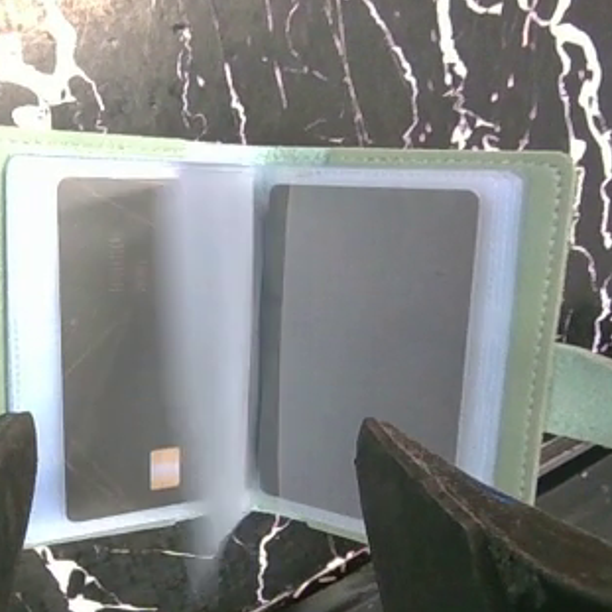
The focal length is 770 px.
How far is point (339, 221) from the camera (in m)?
0.188
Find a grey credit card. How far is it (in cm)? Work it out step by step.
Pixel: (124, 455)
Endpoints: (115, 180), (125, 513)
Apparent span = √((125 − 115)² + (513 − 180)²) = 333 px
Real span ≈ 8.5 cm
Distance from the camera = focal length × real span / apparent span = 770 × 8.5 / 333 = 19.7 cm
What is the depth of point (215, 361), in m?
0.205
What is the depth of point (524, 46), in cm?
24.6
